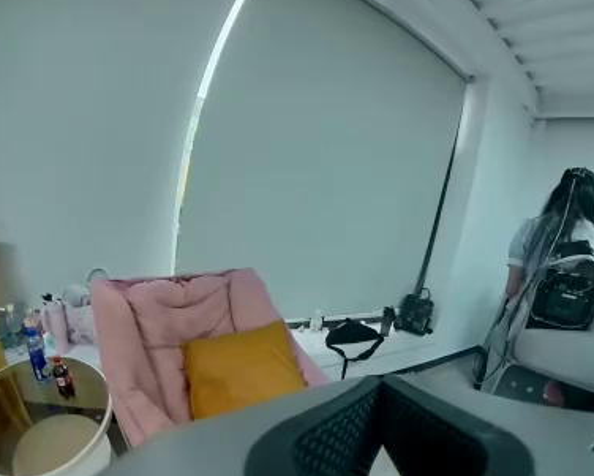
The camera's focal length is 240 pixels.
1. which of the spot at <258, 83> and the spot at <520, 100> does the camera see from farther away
The spot at <520, 100>
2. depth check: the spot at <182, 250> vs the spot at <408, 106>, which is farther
The spot at <408, 106>
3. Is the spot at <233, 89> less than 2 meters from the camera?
Yes
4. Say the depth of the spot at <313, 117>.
1.20 meters
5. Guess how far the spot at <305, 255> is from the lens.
1.36 meters
